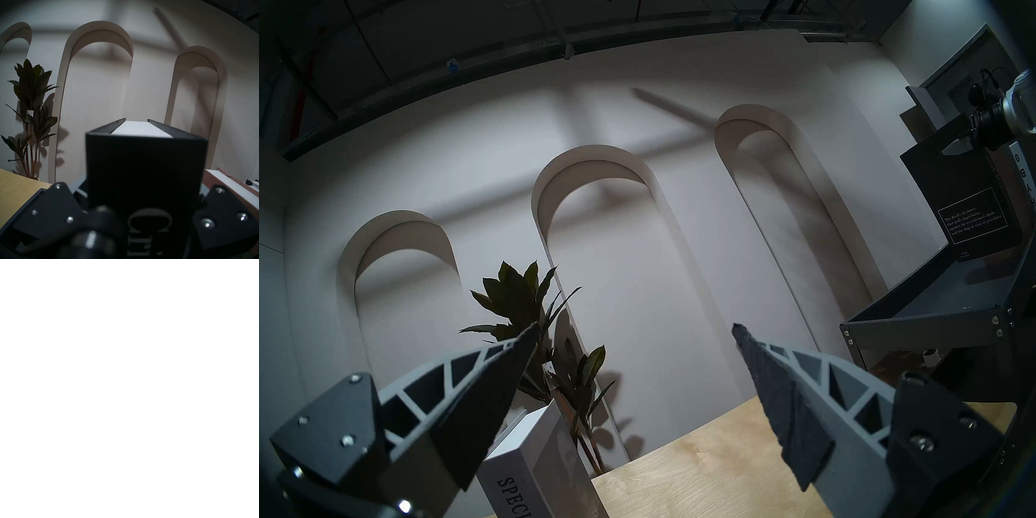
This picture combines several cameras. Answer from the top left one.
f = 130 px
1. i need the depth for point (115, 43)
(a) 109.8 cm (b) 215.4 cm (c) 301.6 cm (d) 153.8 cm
d
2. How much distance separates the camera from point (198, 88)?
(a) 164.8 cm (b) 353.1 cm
a
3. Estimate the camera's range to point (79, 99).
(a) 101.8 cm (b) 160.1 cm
b
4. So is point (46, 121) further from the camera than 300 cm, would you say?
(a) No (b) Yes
a
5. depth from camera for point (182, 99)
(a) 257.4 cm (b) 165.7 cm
b
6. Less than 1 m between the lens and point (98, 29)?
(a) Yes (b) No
b
